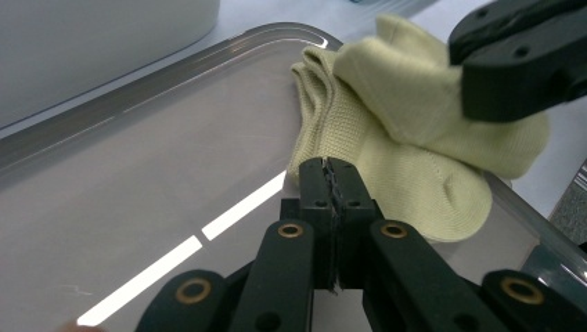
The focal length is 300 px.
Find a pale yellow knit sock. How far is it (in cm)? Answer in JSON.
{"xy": [431, 192], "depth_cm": 10.7}
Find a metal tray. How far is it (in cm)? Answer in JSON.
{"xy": [128, 173], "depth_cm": 11.5}
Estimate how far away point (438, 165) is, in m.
0.11
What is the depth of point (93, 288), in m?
0.10
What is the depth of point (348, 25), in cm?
17.8
